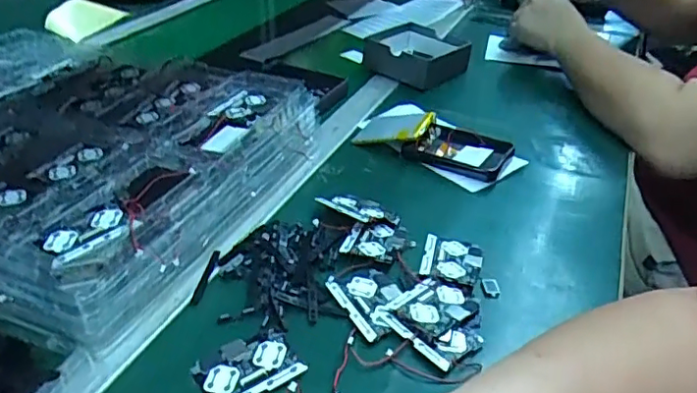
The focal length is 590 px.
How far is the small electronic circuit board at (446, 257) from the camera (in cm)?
48.3
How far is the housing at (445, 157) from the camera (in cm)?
62.5
